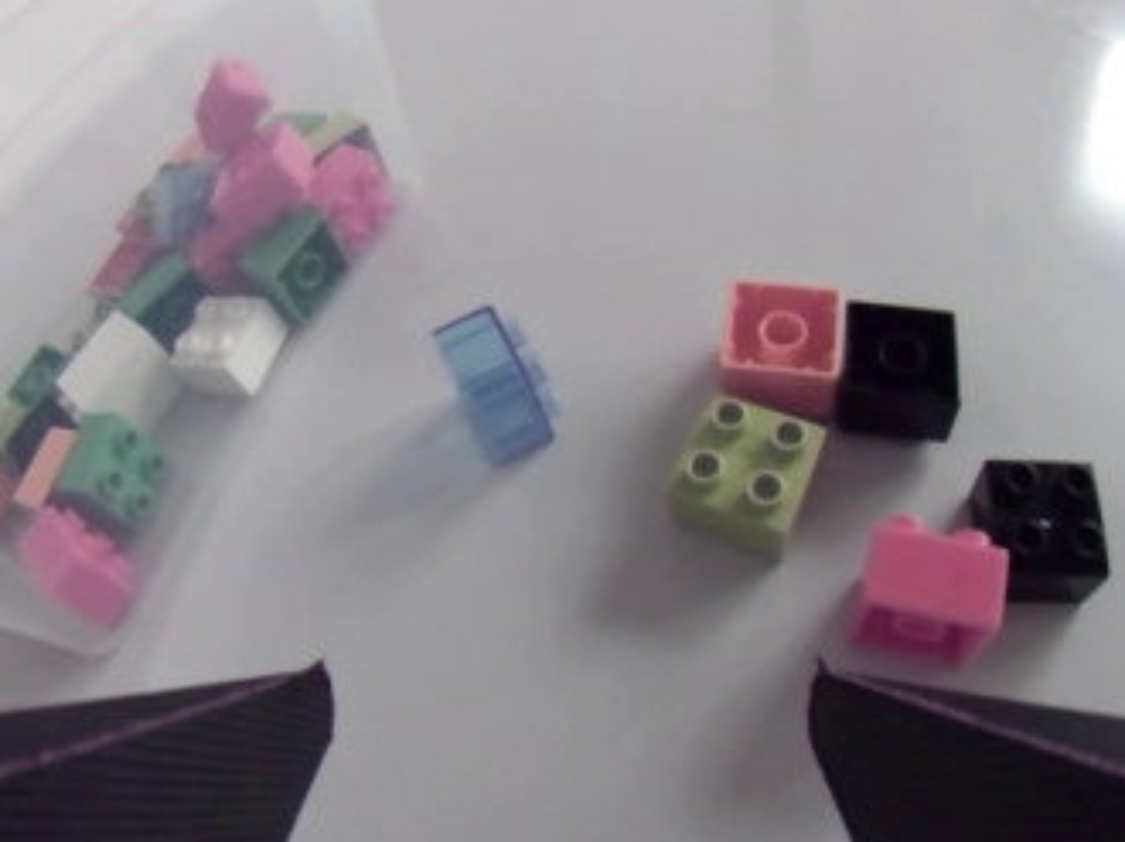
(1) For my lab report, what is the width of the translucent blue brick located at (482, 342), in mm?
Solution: It's about 24 mm across.
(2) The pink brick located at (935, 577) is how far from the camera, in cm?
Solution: It's 15.2 cm away.
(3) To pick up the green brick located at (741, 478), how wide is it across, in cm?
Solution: About 3.1 cm.
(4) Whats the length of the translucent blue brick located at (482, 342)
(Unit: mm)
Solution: 43 mm end to end.
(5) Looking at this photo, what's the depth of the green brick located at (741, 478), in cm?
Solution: 18.7 cm from the camera.
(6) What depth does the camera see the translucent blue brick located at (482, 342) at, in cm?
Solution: 21.2 cm.
